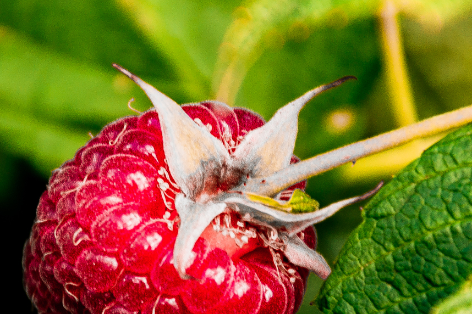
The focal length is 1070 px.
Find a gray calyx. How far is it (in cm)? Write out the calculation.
Pixel: (236, 178)
Endpoints: (119, 68), (331, 270)
Apparent size = sqrt((331 - 119)**2 + (270 - 68)**2) = 293 px
Real size ~ 1.9 cm
Depth = focal length * real size / apparent size = 1070 * 1.9 / 293 = 6.9 cm
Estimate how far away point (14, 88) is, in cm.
10.4
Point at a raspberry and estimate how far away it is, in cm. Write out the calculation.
Pixel: (172, 235)
Endpoints: (37, 307), (325, 87)
Apparent size = sqrt((325 - 37)**2 + (307 - 87)**2) = 362 px
Real size ~ 2.3 cm
Depth = focal length * real size / apparent size = 1070 * 2.3 / 362 = 6.8 cm
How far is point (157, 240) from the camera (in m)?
0.068
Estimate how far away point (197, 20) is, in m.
0.102
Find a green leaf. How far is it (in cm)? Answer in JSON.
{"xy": [461, 222], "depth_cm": 7.0}
